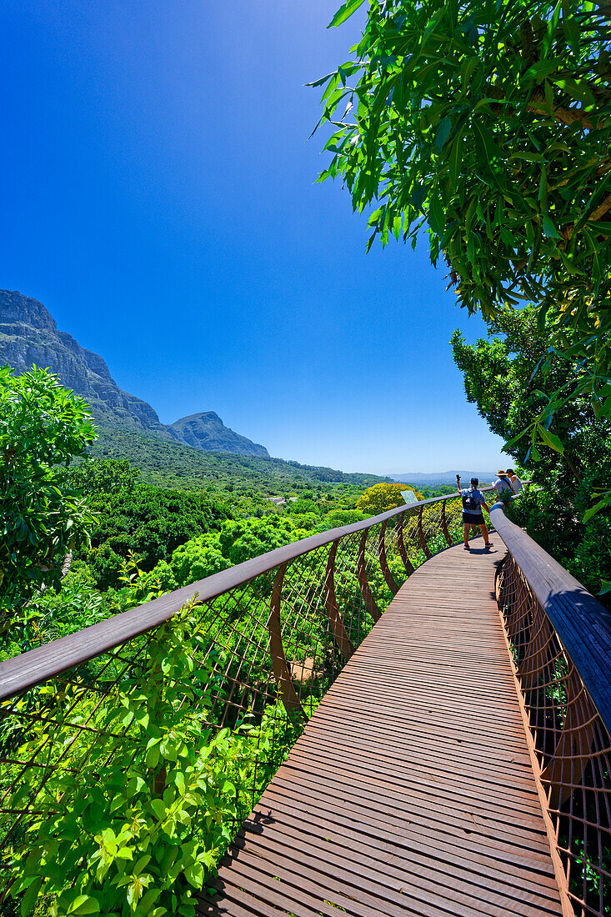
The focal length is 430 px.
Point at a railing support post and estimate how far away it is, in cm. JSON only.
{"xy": [280, 650], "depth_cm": 324.5}
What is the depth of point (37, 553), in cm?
405.5
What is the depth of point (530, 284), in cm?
281.5
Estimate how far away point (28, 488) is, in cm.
390.3
